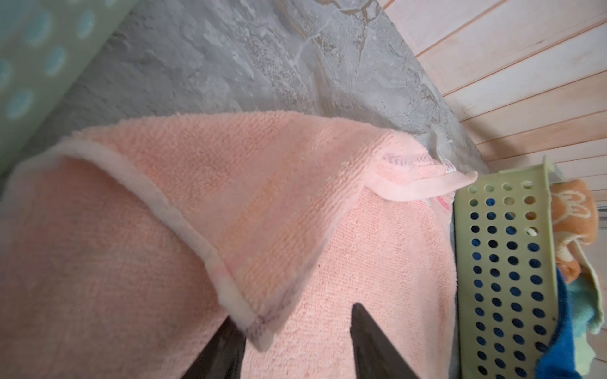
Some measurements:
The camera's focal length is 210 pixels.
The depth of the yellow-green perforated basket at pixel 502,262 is 9.2 inches.
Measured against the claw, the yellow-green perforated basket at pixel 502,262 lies right.
